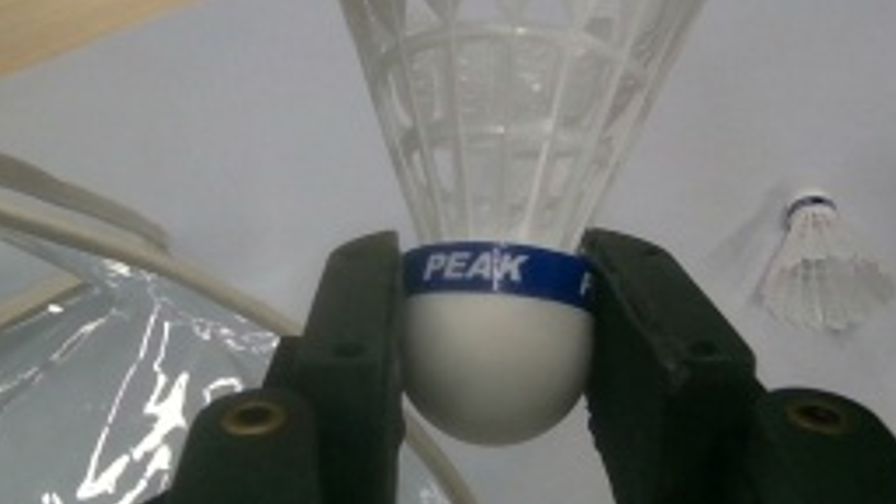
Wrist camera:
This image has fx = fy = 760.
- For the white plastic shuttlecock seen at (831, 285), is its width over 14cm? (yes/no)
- no
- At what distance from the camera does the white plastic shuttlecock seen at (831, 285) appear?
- roughly 43cm
